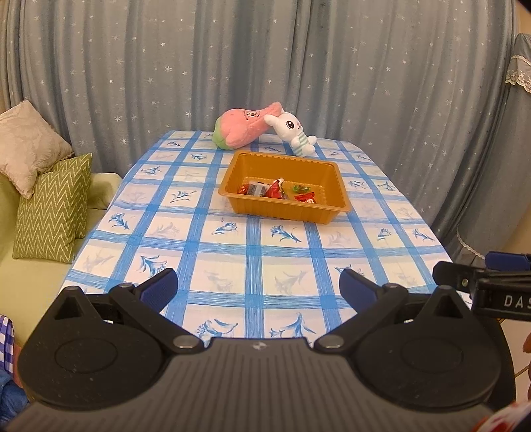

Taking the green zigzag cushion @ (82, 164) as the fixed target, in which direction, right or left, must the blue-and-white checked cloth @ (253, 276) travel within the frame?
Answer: Left.
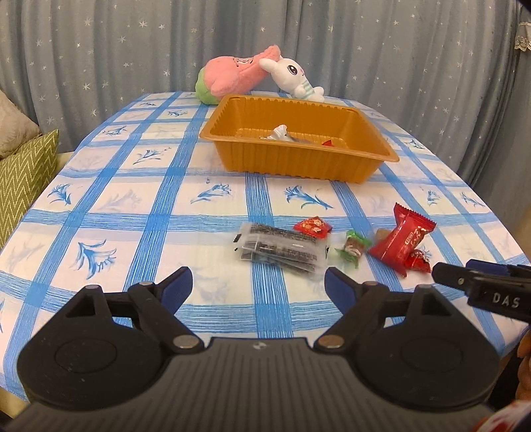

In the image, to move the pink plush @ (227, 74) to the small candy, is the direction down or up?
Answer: Down.
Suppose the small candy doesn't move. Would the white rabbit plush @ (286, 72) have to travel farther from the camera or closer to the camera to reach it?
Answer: Closer.
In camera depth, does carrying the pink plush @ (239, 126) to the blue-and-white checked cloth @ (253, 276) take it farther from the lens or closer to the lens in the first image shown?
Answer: Closer.
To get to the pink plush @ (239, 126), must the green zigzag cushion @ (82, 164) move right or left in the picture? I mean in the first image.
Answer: Right.
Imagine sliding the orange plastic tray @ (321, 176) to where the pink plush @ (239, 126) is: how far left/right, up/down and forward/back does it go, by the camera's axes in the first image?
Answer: Left: 231 mm, up: 171 mm, forward: 103 mm.
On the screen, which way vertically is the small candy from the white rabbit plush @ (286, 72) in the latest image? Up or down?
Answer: Down.
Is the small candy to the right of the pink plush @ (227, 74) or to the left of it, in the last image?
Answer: Right.
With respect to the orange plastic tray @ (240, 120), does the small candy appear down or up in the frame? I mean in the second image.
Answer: Down.
